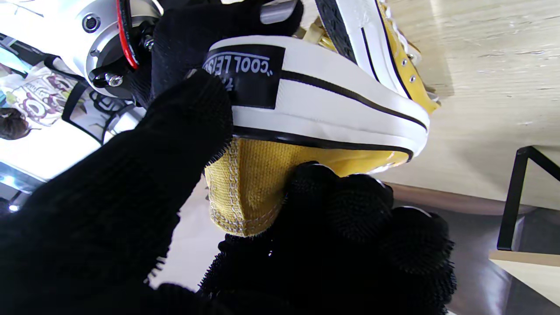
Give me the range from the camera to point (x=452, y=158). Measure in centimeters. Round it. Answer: 41 cm
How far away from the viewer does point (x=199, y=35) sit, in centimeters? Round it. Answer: 11 cm
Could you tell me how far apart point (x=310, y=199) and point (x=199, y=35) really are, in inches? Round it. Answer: 4 in
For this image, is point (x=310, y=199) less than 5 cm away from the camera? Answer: no
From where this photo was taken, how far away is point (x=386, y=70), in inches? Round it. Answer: 10 in
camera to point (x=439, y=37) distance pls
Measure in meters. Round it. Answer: 0.26 m
